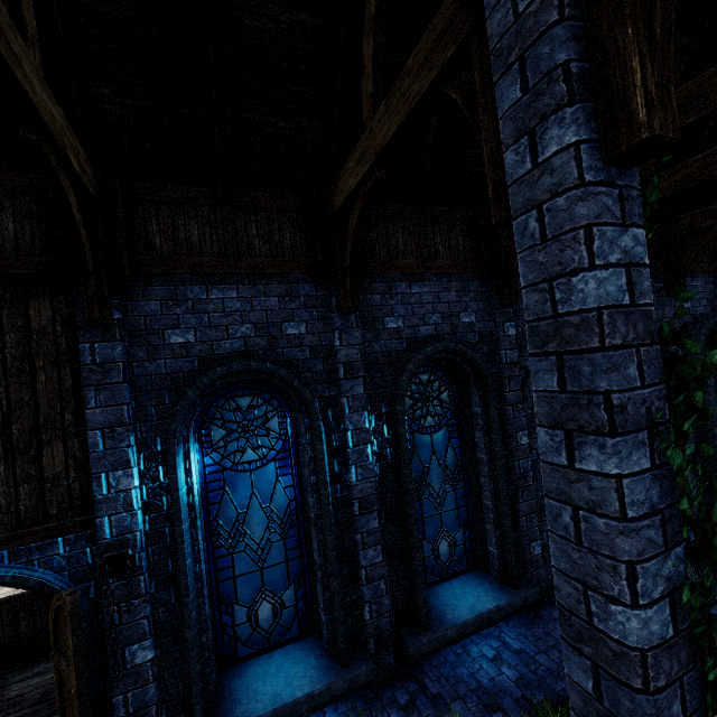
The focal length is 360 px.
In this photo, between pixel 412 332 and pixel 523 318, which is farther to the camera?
pixel 523 318

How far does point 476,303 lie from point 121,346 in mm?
5289

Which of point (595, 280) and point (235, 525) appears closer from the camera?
point (595, 280)

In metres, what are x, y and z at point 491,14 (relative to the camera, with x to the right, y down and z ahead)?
(0.76, -1.97, 2.05)

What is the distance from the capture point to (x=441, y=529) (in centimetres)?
614

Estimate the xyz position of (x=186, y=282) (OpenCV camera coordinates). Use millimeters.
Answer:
(-2160, -950, 4504)

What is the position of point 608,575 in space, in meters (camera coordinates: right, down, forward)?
(1.20, 1.04, 1.72)

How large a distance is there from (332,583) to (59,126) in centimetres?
564

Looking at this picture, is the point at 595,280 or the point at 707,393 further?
the point at 707,393

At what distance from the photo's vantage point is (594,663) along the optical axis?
1826mm

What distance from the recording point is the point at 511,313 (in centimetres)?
643

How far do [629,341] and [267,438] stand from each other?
4478 mm

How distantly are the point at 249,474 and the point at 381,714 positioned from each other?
353cm

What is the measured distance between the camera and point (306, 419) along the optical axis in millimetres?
4906

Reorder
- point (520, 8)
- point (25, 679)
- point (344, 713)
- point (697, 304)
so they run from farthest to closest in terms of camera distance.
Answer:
point (697, 304)
point (25, 679)
point (344, 713)
point (520, 8)

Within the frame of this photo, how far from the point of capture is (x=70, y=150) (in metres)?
3.23

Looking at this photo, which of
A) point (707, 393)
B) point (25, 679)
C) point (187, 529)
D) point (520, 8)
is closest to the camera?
point (520, 8)

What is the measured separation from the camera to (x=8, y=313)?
3883 millimetres

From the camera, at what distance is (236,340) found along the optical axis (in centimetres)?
469

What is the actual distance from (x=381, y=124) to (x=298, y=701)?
6.56 meters

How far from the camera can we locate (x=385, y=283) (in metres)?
5.57

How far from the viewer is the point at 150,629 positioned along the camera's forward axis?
409 cm

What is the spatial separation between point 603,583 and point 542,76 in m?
2.52
